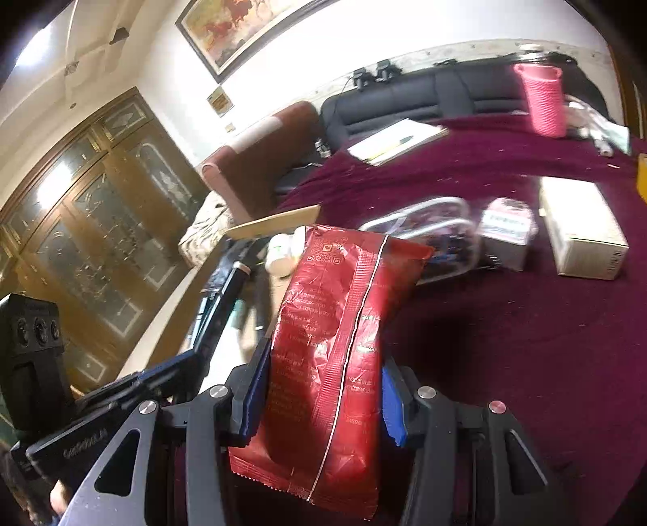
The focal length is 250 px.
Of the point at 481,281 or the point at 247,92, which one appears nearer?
the point at 481,281

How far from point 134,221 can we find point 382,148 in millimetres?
2996

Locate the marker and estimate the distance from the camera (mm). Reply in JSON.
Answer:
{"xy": [231, 291], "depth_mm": 162}

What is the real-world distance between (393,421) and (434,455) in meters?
0.027

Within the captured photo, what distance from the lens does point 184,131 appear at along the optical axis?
2405mm

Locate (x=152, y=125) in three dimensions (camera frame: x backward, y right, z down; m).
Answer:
(-2.229, -2.194, -2.006)

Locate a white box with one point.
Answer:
[582,239]

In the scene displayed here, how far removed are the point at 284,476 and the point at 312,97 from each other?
6.798ft

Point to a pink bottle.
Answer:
[544,101]

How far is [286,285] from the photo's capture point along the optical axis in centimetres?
30.9

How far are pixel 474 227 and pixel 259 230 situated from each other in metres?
0.336

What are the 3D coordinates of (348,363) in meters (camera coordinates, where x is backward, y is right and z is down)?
(-0.097, 0.012, 0.035)

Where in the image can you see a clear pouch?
[437, 235]

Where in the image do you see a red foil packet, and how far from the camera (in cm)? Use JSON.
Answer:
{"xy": [340, 324], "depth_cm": 10.8}

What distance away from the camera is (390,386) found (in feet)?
0.276

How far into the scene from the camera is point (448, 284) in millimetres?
202

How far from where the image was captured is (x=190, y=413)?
62 mm

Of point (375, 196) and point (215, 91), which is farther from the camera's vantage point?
point (215, 91)

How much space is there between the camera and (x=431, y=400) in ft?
0.233

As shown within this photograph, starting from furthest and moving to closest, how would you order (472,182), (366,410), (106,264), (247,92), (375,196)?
(106,264) → (247,92) → (375,196) → (472,182) → (366,410)

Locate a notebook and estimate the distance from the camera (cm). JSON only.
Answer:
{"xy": [396, 140], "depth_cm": 47.0}

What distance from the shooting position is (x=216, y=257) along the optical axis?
41.3 centimetres

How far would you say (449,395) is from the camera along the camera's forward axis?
0.141 meters
